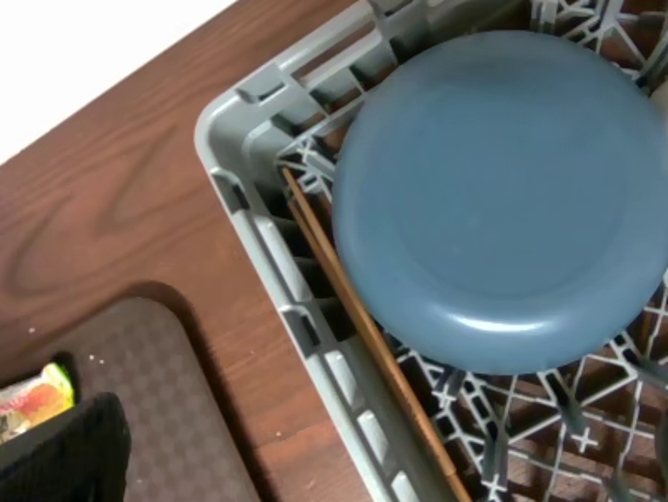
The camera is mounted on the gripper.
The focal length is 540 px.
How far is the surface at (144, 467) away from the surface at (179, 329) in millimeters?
Around 112 millimeters, point to point.
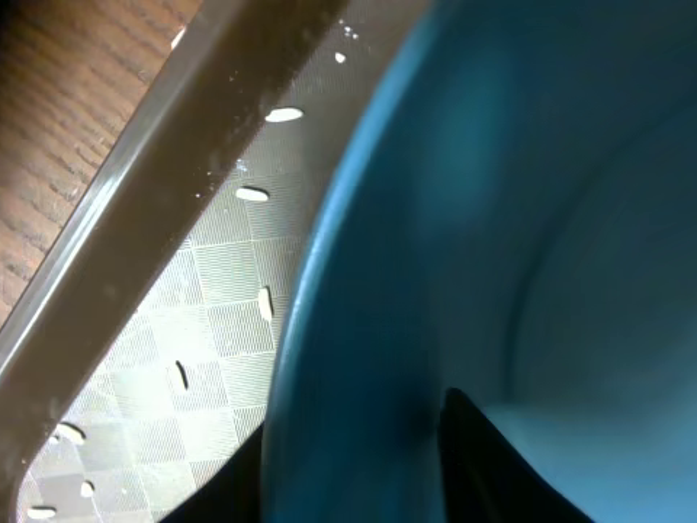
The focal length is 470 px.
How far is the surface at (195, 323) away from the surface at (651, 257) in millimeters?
Around 96 millimeters, point to point.
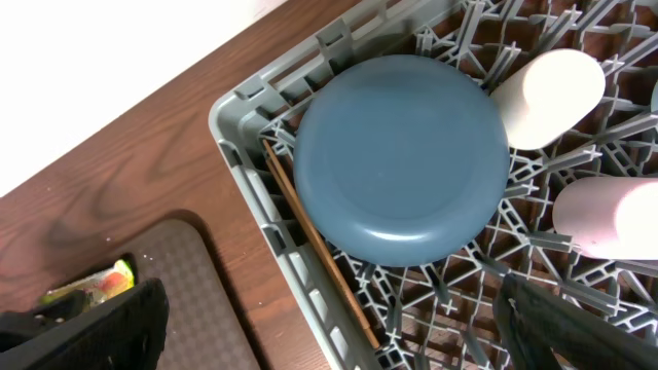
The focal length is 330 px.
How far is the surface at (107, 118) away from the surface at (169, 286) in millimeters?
Around 254 millimeters, point to point.
